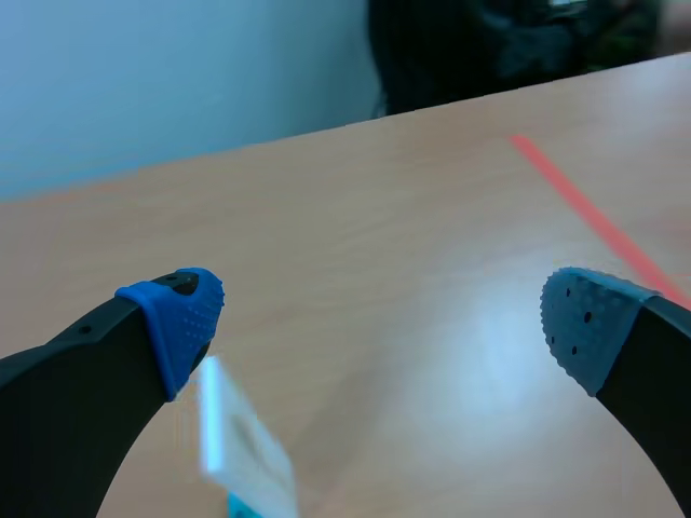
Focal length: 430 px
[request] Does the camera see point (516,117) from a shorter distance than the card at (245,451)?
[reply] No.
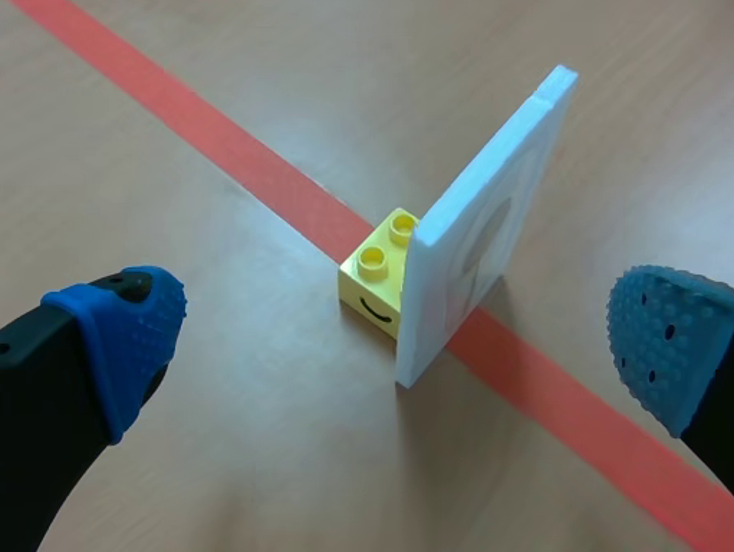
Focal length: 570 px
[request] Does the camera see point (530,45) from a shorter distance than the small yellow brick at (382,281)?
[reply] No.
